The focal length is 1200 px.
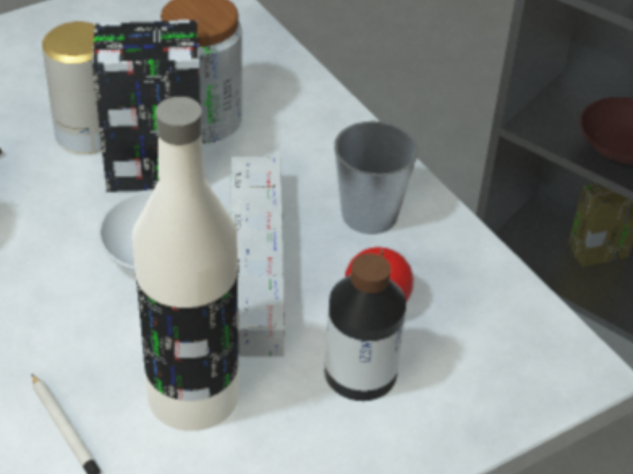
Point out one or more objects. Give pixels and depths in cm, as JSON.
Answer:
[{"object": "box", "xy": [259, 254], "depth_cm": 105.7}, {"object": "can", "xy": [72, 86], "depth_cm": 113.1}]

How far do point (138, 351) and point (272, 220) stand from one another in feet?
0.568

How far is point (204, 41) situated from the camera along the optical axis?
112.2cm

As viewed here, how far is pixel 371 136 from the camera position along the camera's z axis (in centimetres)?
112.5

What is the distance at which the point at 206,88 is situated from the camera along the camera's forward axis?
45.59 inches

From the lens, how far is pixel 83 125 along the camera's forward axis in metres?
1.166

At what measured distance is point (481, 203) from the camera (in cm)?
231.2

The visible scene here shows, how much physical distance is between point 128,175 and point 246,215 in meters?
0.135

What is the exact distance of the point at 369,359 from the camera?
95.7 cm

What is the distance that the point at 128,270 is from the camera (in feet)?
3.565

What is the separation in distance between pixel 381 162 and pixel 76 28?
0.321 metres

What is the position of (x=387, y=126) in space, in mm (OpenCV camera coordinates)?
(66, -102, 1116)

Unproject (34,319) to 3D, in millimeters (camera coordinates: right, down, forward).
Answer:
(-247, 73, 1041)

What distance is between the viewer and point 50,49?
111.8 cm
